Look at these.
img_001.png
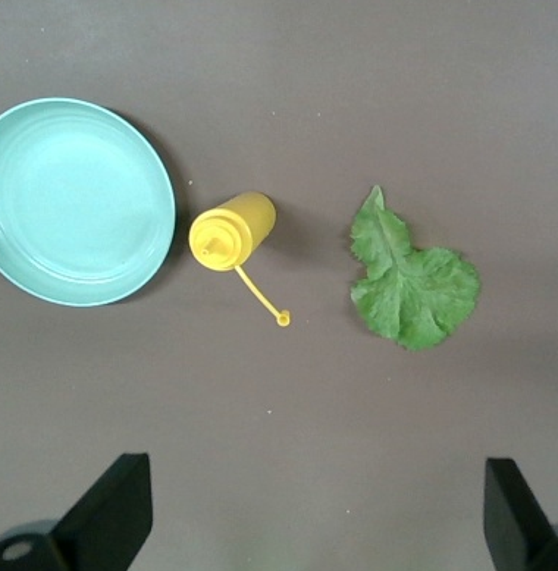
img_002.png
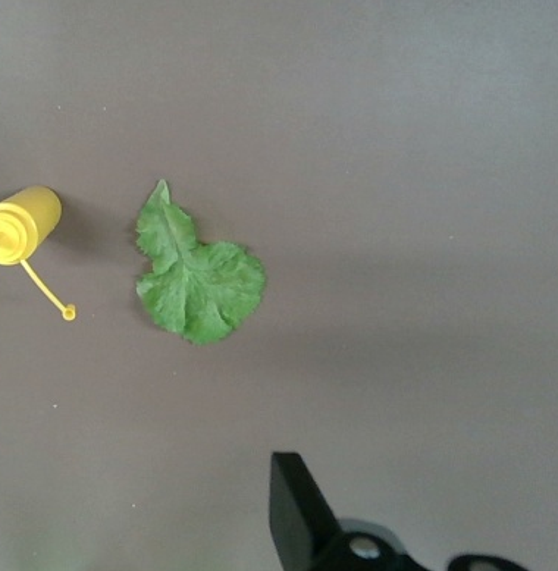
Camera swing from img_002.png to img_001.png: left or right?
Left

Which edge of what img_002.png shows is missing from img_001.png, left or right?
Right

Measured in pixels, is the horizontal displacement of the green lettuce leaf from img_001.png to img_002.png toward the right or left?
Left

